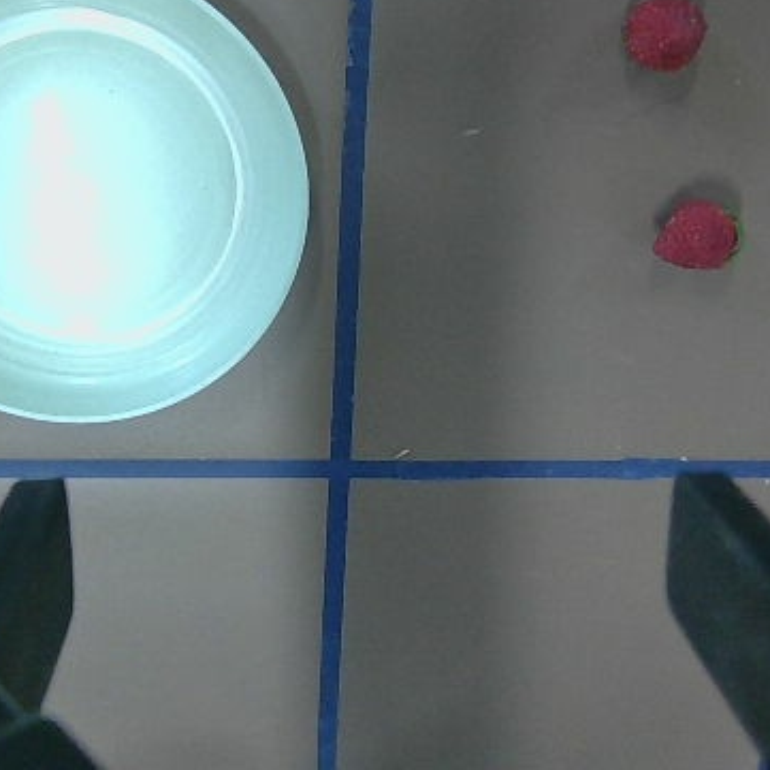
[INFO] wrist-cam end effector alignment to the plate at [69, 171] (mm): left by 114, then up by 19
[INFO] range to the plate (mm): 421
